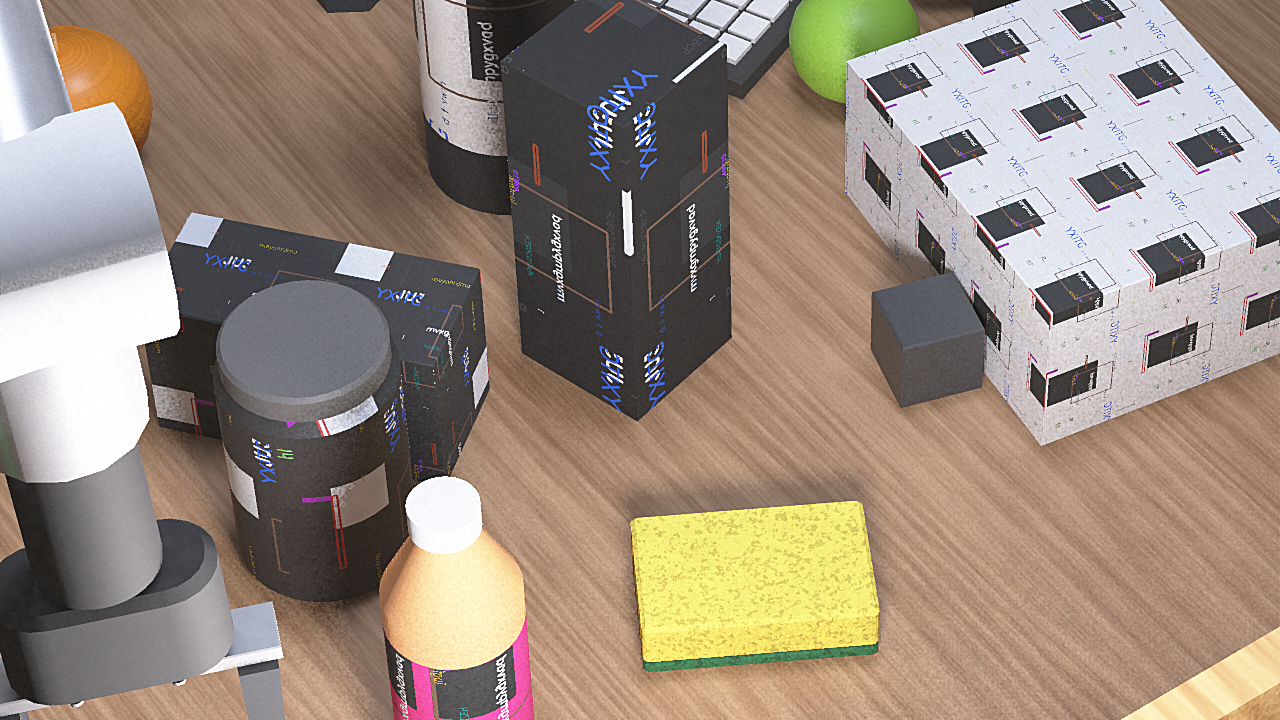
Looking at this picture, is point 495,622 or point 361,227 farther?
point 361,227

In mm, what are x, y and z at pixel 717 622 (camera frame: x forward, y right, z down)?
(1642, 34, 114)

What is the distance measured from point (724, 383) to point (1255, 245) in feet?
0.844

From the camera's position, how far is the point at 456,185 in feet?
6.122

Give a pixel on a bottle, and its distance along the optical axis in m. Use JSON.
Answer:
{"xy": [454, 614], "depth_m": 1.520}

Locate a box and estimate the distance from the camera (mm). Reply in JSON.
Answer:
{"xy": [620, 198], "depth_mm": 1666}

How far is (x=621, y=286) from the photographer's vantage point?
1707 mm

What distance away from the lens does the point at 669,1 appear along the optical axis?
1.951 metres

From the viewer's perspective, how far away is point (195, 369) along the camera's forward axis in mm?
1735

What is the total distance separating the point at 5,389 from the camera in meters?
1.121

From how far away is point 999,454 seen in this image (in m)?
1.746

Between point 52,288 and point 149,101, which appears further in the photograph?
point 149,101

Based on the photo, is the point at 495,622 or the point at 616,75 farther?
the point at 616,75

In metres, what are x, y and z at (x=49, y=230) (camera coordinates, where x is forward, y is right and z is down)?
(1.085, -0.170, -0.037)

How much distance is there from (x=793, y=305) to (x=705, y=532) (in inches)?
7.04

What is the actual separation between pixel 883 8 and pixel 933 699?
15.70 inches

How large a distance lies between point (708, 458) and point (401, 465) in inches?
6.40

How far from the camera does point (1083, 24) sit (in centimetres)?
182.2

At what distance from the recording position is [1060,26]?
1821 mm
